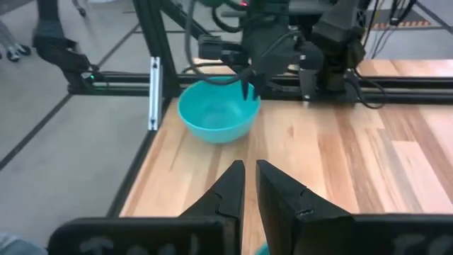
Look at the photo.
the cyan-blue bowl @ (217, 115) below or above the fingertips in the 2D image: Above.
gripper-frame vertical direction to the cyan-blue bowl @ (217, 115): Down.
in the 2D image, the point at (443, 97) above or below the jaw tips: Above.
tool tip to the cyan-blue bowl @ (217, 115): 0.372 metres.
